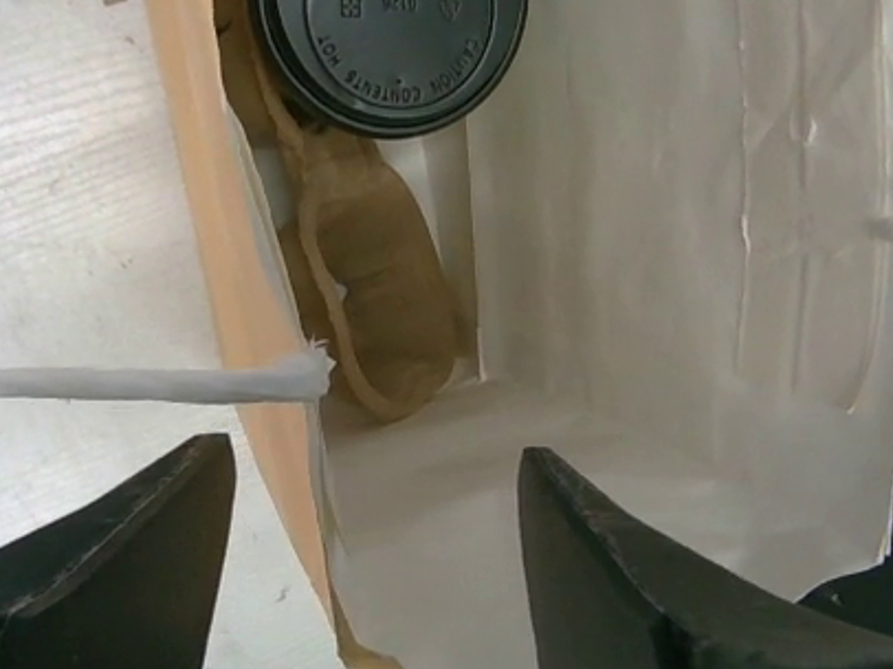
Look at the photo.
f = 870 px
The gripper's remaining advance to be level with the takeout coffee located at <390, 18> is 6.5 inches.
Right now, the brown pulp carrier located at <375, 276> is 9.0 inches from the gripper tips.
